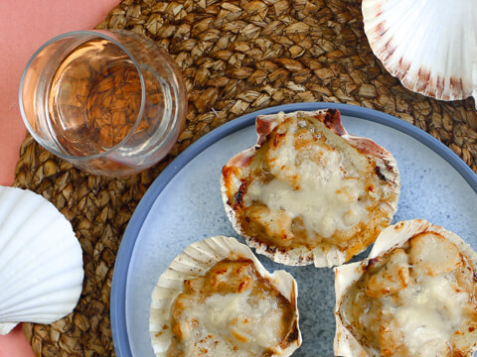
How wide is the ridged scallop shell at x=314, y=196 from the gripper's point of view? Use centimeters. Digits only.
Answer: 11.1
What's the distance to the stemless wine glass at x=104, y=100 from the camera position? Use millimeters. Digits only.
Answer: 613
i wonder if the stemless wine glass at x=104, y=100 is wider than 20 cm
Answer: No
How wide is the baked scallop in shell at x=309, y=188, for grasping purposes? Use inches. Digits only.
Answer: 4.3
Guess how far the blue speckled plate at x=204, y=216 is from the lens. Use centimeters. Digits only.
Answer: 62.9
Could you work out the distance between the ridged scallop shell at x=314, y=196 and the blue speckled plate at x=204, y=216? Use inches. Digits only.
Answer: 3.2
